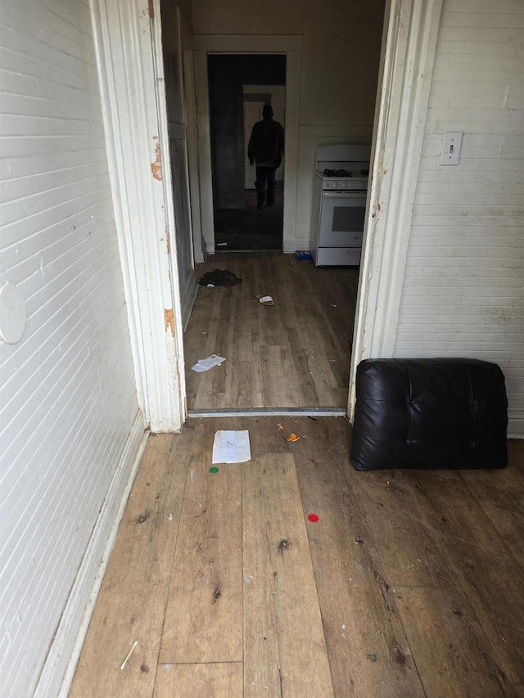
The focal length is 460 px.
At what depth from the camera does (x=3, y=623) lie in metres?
0.94

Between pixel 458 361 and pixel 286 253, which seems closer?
pixel 458 361

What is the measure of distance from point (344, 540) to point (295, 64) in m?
4.58

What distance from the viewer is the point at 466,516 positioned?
173 cm

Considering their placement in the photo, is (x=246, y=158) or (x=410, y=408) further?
(x=246, y=158)

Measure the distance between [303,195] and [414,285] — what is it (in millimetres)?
3486

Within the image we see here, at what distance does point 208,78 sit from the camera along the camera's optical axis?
15.4 ft

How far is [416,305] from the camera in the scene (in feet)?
6.48

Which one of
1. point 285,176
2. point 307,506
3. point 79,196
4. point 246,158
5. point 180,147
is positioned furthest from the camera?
point 246,158

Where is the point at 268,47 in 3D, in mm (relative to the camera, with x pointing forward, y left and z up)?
(4461, -60, 2941)

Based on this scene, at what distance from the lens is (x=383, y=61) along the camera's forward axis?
167 centimetres

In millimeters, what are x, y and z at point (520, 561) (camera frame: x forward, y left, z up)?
(1544, -873, -719)

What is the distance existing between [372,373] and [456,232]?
2.16 ft

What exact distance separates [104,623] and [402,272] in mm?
1634

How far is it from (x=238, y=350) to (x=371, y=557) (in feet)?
5.53

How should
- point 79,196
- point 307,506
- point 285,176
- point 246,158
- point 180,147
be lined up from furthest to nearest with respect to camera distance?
point 246,158
point 285,176
point 180,147
point 307,506
point 79,196

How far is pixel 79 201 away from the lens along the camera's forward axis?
4.61 feet

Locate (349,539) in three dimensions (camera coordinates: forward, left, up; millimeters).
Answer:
(1628, -311, -679)

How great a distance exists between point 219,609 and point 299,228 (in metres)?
4.46

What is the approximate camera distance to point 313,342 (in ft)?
10.3

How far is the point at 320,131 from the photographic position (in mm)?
4840

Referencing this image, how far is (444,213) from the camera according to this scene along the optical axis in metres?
1.81

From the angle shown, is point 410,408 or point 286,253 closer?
point 410,408
